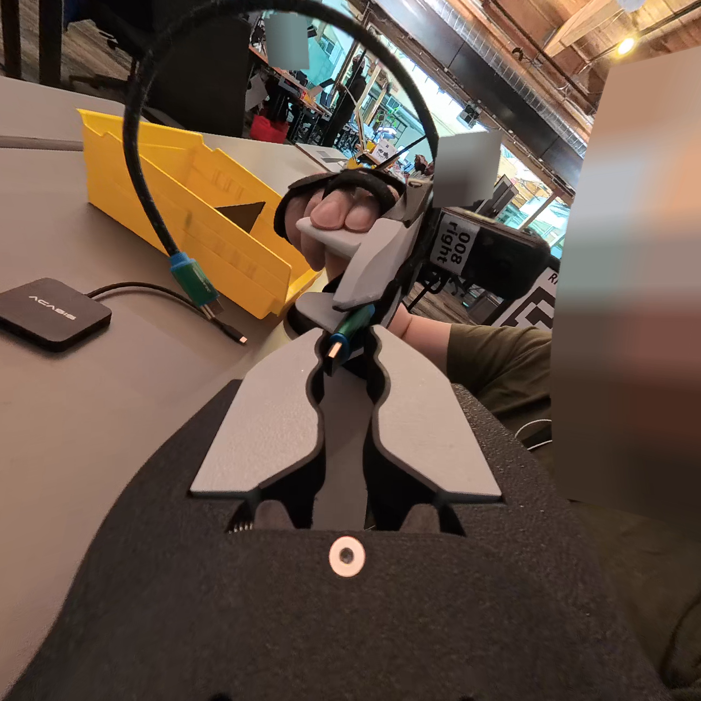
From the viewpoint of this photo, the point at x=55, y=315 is 25 cm away.
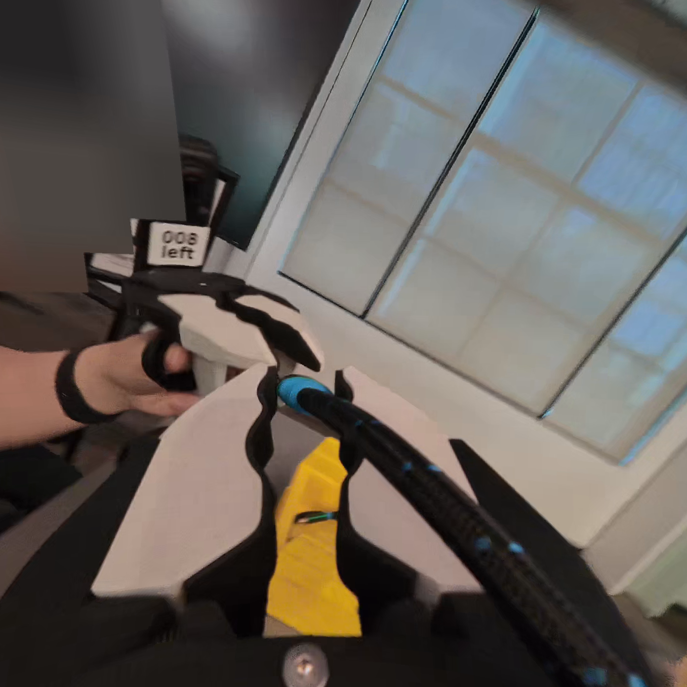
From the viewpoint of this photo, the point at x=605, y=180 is 286 cm away.
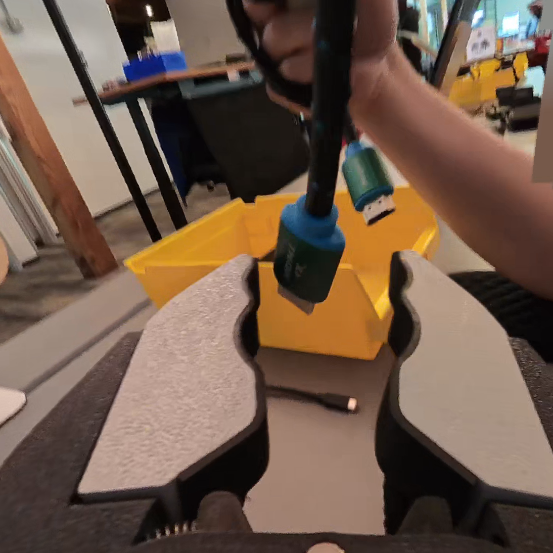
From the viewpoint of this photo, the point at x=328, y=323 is 36 cm away.
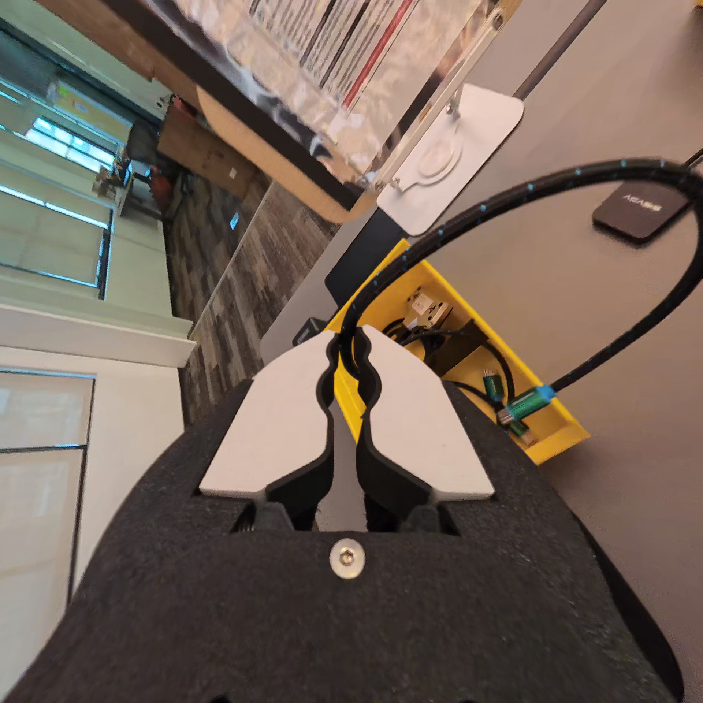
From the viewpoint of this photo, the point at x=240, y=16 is 29 cm away.
